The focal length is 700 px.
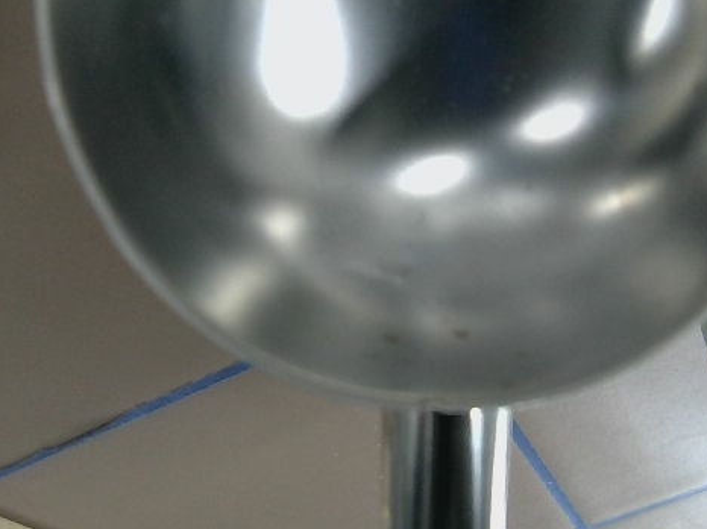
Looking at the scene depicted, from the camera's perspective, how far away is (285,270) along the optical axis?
4.11 inches

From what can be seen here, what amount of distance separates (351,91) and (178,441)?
0.39m

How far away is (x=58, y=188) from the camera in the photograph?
12.08 inches

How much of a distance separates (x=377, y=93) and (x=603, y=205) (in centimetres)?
3.9

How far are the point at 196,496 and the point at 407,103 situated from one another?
1.502ft

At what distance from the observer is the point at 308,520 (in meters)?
0.56

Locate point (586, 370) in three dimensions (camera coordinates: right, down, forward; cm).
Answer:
(3.4, 1.6, 10.2)

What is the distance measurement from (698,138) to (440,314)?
0.170 ft

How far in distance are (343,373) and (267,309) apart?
1.5 cm

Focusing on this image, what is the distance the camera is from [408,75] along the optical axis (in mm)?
108

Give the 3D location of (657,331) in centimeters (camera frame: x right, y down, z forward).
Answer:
(4.7, 1.0, 10.8)

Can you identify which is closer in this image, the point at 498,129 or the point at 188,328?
the point at 498,129

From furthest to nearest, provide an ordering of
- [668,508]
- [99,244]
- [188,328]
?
1. [668,508]
2. [188,328]
3. [99,244]

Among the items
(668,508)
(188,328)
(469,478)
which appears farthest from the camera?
(668,508)

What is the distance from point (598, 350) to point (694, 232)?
27 mm

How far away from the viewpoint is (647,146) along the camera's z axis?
10.9 cm

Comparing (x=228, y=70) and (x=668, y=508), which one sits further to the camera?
(x=668, y=508)

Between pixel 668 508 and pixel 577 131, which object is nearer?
pixel 577 131

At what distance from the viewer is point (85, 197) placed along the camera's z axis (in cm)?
31.3

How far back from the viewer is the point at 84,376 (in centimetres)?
39.8

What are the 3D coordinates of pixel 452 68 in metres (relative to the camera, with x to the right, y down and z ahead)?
(0.015, -0.030, 0.108)

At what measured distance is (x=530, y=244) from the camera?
10.4 cm

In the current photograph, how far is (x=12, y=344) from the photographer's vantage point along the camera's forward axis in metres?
0.37
